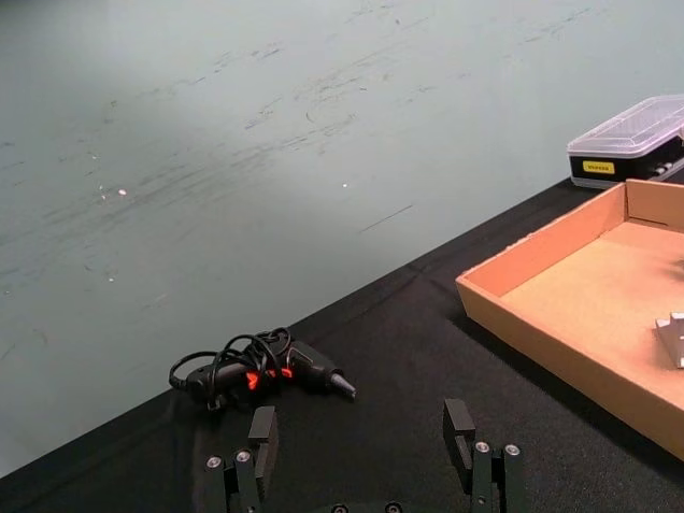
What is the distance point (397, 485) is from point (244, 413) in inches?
6.27

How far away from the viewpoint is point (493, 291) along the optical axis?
0.366 metres

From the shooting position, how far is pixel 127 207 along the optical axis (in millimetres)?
631

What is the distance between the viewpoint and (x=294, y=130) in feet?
2.191

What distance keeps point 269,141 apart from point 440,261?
0.351 metres

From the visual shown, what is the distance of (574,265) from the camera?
37.0cm

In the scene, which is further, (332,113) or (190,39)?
(332,113)

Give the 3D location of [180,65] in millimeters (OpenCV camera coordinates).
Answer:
(-229, -271, 594)

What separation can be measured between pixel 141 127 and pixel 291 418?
483 millimetres

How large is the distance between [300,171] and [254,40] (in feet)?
0.667

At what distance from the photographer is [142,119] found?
602 millimetres

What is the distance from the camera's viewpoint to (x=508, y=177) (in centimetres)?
81.4

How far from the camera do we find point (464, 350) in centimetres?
33.4

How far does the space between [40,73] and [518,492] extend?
69.5 cm

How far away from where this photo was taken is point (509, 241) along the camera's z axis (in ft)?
1.466

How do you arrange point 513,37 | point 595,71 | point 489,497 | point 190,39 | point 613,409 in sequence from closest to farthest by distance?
point 489,497
point 613,409
point 190,39
point 513,37
point 595,71

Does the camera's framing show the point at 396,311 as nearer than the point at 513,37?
Yes

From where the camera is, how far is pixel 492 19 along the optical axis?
0.706 m

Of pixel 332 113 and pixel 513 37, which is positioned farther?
pixel 513 37

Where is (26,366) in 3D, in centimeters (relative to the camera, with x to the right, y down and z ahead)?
(-49.2, 17.1, 65.8)

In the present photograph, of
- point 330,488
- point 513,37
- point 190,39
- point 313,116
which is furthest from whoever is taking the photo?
point 513,37

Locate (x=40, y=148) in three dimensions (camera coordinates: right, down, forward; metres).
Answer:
(-0.416, -0.148, 0.578)

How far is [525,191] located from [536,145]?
0.090 metres
